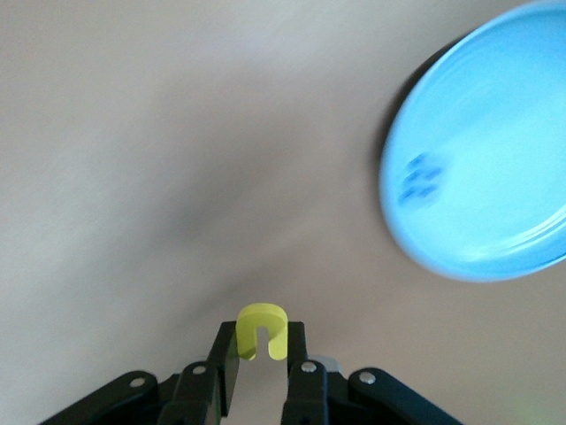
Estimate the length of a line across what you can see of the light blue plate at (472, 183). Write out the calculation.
Physical size ~ 18.5 cm
Edge pixels: (473, 32), (473, 280)
Size in pixels = 280 - 32 = 248 px
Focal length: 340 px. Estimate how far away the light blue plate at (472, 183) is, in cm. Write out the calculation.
Distance from the camera = focal length * physical size / size in pixels = 340 * 18.5 / 248 = 25.4 cm
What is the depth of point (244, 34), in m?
0.225
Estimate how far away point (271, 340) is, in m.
0.151
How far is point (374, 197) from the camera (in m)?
0.274
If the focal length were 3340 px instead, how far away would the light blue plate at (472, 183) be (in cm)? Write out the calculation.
Distance from the camera = focal length * physical size / size in pixels = 3340 * 18.5 / 248 = 249.2 cm
